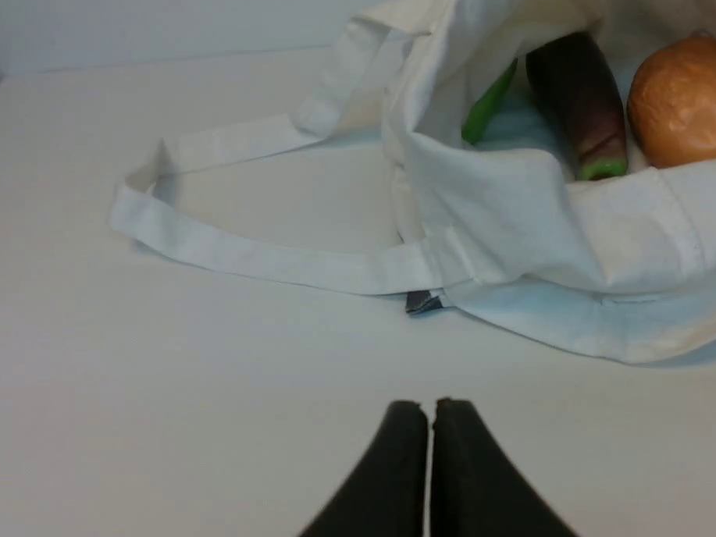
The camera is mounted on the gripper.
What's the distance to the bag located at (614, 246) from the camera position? The depth is 27.0 cm.
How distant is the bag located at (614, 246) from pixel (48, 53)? Around 46.8 cm, point to point.
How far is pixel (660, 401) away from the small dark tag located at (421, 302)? 10.9 cm or so.
